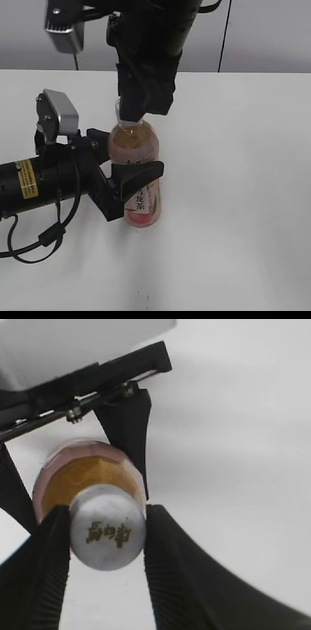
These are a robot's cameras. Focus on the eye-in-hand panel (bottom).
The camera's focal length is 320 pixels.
Looking through the camera, the white cap at pixel x=107, y=533 is about 111 mm away.
